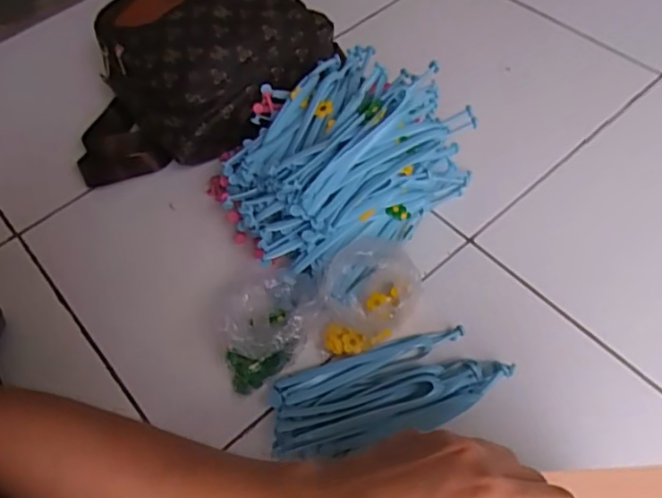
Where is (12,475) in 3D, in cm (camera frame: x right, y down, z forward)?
(-15.1, 10.7, 27.6)

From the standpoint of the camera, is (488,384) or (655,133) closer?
(488,384)

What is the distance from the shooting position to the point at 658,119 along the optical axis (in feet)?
2.460

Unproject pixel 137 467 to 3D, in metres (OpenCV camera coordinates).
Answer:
(-0.091, 0.103, 0.275)

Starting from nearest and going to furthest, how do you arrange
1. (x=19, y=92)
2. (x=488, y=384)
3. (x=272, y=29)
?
(x=488, y=384), (x=272, y=29), (x=19, y=92)

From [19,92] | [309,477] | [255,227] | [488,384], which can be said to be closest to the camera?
[309,477]

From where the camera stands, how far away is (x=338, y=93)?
67.0cm

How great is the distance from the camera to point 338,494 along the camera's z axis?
25.3cm

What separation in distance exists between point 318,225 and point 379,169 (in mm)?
86

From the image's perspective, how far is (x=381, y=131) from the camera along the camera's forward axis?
59.9 cm

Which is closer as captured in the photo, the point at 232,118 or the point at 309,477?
the point at 309,477

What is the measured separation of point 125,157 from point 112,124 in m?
0.078

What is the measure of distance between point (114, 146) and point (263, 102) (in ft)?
0.678

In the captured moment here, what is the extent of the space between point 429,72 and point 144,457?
0.457 meters

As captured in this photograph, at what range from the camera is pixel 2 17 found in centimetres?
88.7

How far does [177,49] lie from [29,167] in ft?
1.233

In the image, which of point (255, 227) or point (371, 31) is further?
point (371, 31)

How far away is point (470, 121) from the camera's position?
0.605 meters

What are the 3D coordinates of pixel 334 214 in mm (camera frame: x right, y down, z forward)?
(3, -35, 594)

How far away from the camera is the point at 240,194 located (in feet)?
2.165

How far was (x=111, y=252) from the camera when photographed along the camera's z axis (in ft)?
2.350

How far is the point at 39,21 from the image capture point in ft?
2.958

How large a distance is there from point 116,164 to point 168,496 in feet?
1.804
